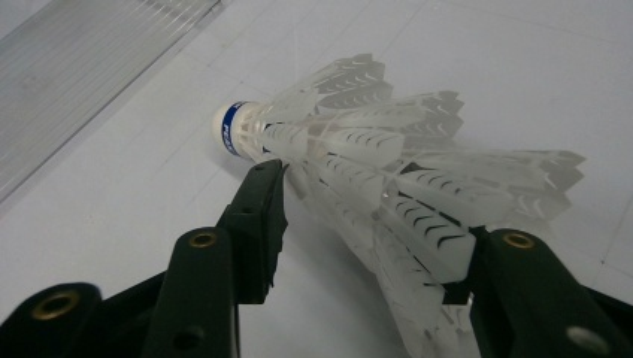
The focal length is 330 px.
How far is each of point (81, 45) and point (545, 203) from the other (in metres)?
0.29

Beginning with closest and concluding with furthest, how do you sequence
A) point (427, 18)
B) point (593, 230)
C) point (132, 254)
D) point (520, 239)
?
point (520, 239) → point (593, 230) → point (132, 254) → point (427, 18)

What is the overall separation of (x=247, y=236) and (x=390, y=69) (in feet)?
0.42

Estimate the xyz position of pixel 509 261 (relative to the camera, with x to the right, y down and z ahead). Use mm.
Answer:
(39, 17, 65)

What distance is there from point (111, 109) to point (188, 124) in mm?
59

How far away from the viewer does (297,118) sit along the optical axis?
0.10 m

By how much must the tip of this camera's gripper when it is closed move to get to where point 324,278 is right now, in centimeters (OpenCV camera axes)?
(-0.5, 3.3, 1.5)

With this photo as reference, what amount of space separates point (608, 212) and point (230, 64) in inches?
7.59

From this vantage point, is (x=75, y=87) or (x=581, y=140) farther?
(x=75, y=87)

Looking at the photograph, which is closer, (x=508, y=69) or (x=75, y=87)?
(x=508, y=69)

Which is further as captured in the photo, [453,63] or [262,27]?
[262,27]

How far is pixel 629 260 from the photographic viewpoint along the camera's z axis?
4.32 inches

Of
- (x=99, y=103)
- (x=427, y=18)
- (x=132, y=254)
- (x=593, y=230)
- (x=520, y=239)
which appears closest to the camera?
(x=520, y=239)

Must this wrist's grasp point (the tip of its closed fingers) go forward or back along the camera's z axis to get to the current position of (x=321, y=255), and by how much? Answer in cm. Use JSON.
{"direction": "forward", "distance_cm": 1.9}

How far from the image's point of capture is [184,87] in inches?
7.59

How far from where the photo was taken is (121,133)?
186 millimetres

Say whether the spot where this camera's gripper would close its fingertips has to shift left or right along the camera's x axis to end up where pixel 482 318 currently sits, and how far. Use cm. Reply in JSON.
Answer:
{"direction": "right", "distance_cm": 2.7}

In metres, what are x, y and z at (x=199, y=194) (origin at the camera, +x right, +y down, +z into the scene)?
(-0.056, 0.008, 0.156)

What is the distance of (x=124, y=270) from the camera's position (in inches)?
5.74

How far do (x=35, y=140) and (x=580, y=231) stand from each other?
28.2cm

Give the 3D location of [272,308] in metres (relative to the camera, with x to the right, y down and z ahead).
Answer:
(-0.017, 0.050, 0.126)

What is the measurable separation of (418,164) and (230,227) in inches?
2.05

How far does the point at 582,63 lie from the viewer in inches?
5.81

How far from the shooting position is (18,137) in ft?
0.66

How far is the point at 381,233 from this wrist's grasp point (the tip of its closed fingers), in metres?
0.03

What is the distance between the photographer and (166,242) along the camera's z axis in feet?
0.49

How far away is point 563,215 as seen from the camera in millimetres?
120
